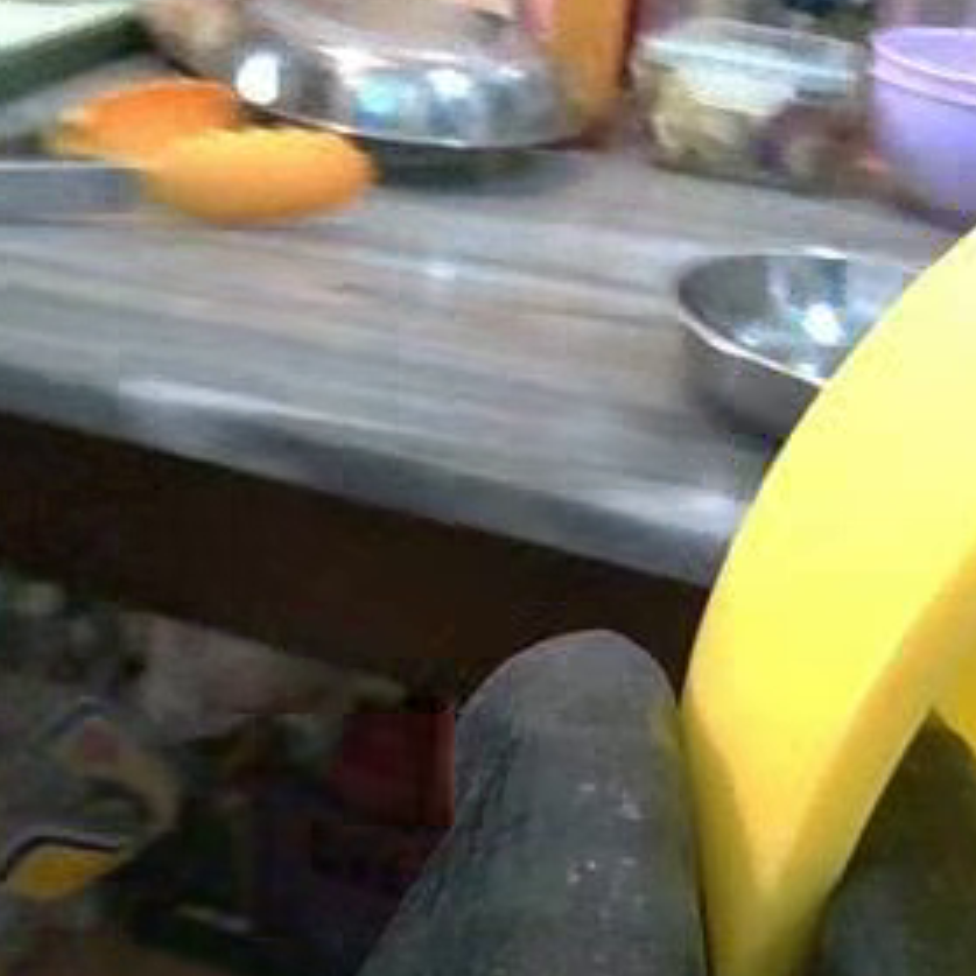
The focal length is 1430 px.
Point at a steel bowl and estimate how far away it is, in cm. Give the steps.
Pixel: (421, 78)
Opposite edges: (244, 39), (566, 119)
Span in pixels = √((566 - 244)² + (119 - 39)²) = 332 px
Actual span ≈ 14.6 cm
Distance from the camera = focal length × actual span / span in pixels = 1430 × 14.6 / 332 = 62.9 cm
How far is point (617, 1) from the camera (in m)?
0.696
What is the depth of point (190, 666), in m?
1.034
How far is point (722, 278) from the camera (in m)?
0.451
